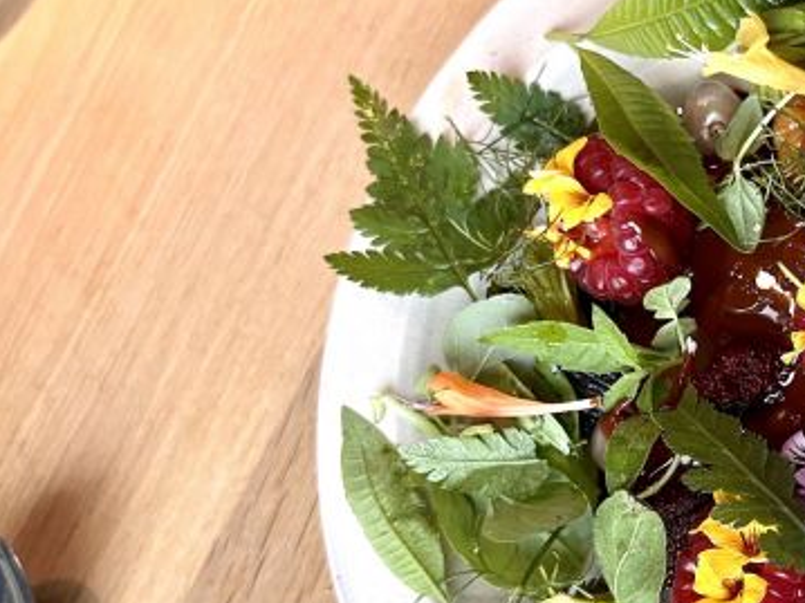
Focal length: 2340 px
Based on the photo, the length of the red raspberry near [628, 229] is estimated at three centimetres.
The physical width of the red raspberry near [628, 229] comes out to two centimetres.
